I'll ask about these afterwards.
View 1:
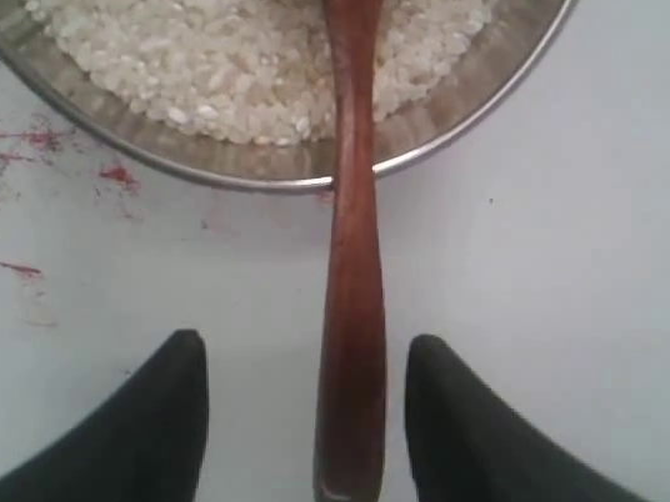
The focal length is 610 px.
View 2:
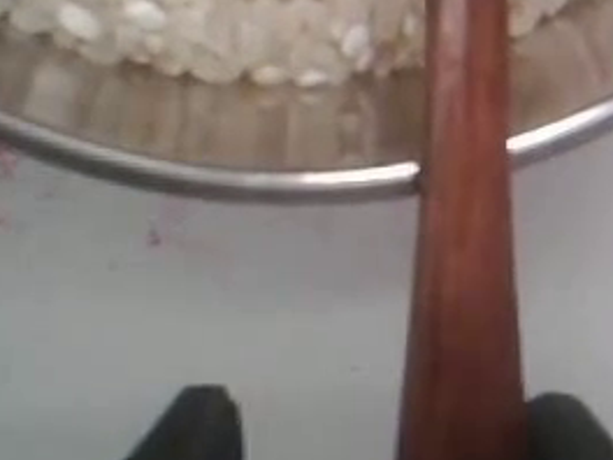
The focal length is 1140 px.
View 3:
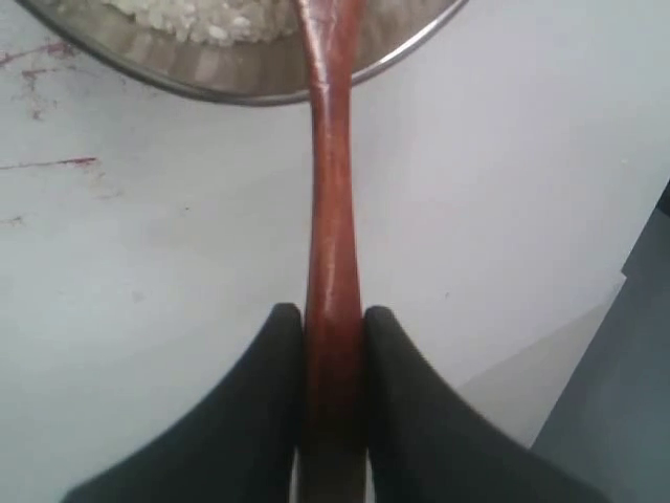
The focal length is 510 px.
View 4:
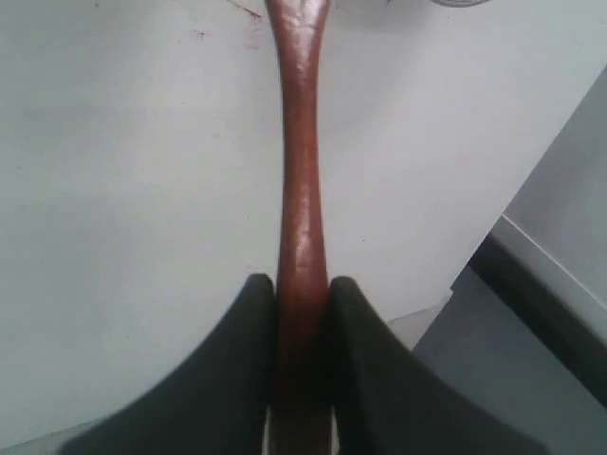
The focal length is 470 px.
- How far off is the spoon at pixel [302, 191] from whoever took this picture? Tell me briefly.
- Roughly 10.8 centimetres.
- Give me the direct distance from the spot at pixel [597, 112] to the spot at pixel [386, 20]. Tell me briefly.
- Estimated: 61.2 centimetres.
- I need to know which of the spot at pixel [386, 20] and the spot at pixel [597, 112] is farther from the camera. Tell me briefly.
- My answer is the spot at pixel [597, 112].
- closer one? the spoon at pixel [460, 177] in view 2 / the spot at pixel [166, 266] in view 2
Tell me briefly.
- The spoon at pixel [460, 177] in view 2 is nearer the lens.
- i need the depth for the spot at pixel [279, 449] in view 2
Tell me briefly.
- About 19.1 centimetres from the camera.
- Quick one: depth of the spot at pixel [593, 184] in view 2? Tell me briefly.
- Roughly 18.8 centimetres from the viewpoint.
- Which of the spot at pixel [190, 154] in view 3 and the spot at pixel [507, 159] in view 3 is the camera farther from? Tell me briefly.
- The spot at pixel [507, 159] in view 3 is further away.
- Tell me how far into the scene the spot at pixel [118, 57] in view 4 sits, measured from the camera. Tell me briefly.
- 24.2 centimetres, roughly.
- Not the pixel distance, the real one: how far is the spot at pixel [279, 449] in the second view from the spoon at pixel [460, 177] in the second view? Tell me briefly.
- Looks like 9.7 centimetres.
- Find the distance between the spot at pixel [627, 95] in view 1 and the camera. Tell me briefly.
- Looks like 22.6 centimetres.
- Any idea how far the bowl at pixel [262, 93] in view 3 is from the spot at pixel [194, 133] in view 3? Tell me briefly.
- Close to 8.5 centimetres.
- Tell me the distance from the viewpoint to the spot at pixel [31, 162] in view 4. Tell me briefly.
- About 25.2 centimetres from the camera.
